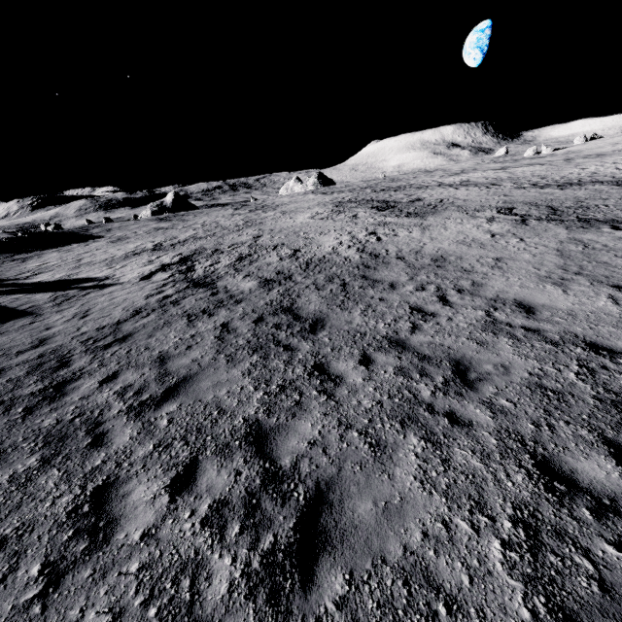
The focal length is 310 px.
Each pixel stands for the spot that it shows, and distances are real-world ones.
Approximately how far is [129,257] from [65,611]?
2687cm

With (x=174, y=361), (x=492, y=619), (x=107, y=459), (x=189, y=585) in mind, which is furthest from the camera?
(x=174, y=361)

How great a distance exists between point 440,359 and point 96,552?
6.31 metres

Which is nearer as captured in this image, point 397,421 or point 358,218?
point 397,421

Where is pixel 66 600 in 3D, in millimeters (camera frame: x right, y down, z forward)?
(-2349, 2778, 2988)

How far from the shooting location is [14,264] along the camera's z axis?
29.3m

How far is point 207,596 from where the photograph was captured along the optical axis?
9.66 ft

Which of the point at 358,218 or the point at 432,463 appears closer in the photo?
the point at 432,463

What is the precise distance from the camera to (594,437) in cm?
435

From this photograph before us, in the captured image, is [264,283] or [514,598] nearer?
[514,598]

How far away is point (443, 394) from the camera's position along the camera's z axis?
554 centimetres

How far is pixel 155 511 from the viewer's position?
12.6ft

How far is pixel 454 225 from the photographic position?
19.8m

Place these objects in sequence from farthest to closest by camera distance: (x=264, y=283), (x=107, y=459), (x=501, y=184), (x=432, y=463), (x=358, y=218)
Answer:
(x=501, y=184)
(x=358, y=218)
(x=264, y=283)
(x=107, y=459)
(x=432, y=463)

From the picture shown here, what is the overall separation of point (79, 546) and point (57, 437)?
2524 millimetres

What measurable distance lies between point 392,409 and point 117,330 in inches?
355

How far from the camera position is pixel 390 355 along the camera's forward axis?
7.02 m

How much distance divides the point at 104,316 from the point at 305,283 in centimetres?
775

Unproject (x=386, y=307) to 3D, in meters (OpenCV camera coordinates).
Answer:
(2.35, -0.11, 9.70)

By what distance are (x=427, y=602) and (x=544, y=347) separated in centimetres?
589

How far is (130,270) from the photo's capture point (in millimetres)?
20016

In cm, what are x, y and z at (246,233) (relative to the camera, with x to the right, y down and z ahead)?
(-600, -718, 2889)

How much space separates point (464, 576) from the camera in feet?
9.57
